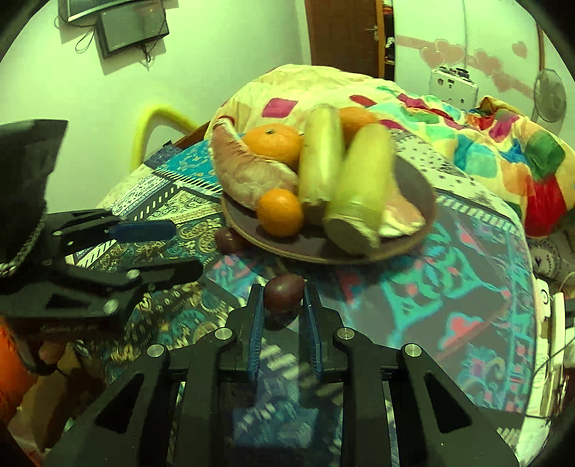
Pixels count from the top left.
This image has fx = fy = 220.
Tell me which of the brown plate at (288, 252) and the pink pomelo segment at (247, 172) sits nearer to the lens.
brown plate
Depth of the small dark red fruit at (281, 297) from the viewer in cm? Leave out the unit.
11.3
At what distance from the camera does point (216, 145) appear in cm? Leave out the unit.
17.9
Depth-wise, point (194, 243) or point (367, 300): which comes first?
point (367, 300)
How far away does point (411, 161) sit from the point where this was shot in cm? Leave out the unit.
30.7
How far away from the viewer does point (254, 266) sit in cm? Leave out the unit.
15.9
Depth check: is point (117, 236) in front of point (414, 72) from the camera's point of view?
yes
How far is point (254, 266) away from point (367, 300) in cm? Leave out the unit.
8.2
